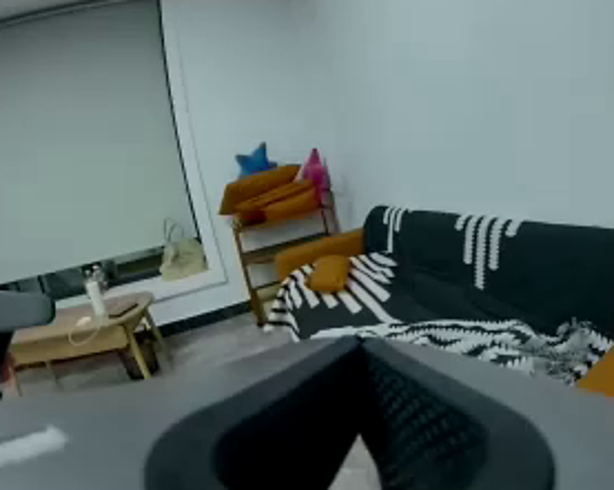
Report the depth value at the blanket at (502, 280). Round it. Answer in a sentence.
=> The blanket at (502, 280) appears at a camera distance of 3 feet.
Report the depth value at the point at (89, 94). Round it. Answer in a sentence.
=> The point at (89, 94) appears at a camera distance of 7 feet.
Report the depth value at the point at (295, 231). Round it. Answer in a sentence.
=> The point at (295, 231) appears at a camera distance of 8 feet.
Report the depth value at the point at (304, 318). Round it. Answer in a sentence.
=> The point at (304, 318) appears at a camera distance of 5 feet.
Report the depth value at the point at (174, 114). Round it. Answer in a sentence.
=> The point at (174, 114) appears at a camera distance of 7 feet.
Report the depth value at the point at (165, 344). Round it. Answer in a sentence.
=> The point at (165, 344) appears at a camera distance of 7 feet.
What is the depth value of the point at (508, 327)? Round it. Answer in a sentence.
=> Seen from the camera, the point at (508, 327) lies at a depth of 3 feet.
